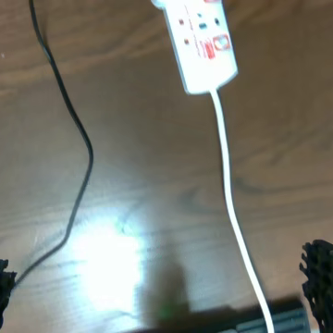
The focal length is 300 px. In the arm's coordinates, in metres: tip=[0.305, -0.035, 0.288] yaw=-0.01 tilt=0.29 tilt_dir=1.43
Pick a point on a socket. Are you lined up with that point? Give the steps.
Socket: pixel (202, 38)
Going straight down, the gripper lands at: (136, 159)
Error right in the picture ≈ 0.075 m
Error up in the picture ≈ 0.144 m
Picture right, in the arm's axes = (cos(yaw), sin(yaw)) = (cos(-0.01), sin(-0.01)) = (1.000, -0.010)
Picture up, in the arm's axes = (-sin(yaw), cos(yaw)) = (0.010, 1.000)
Move = error right × picture right + error up × picture up = 0.075 × (1.000, -0.010) + 0.144 × (0.010, 1.000) = (0.076, 0.143) m
Target = tip + move = (0.305, -0.035) + (0.076, 0.143) = (0.381, 0.108) m
Distance to move = √(0.076² + 0.143²) = 0.162 m
Lined up (within 0.02 m)? 0.162 ≥ 0.02, so no
